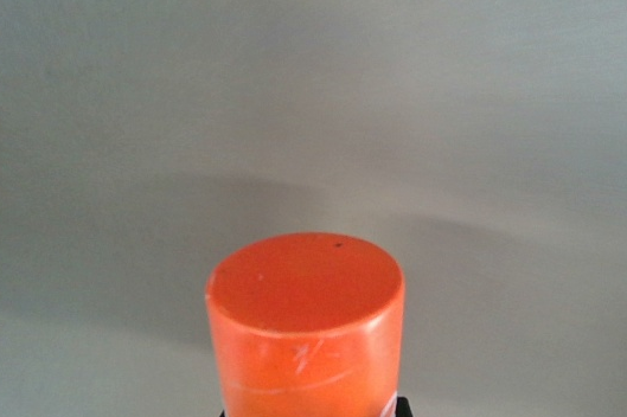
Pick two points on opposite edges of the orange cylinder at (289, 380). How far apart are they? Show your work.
Real size ≈ 4.3 cm
Edges: (221, 380), (397, 380)
Size in pixels = 397 − 221 = 176 px
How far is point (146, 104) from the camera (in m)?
0.160
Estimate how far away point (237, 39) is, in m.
0.149
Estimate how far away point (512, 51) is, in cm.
14.8
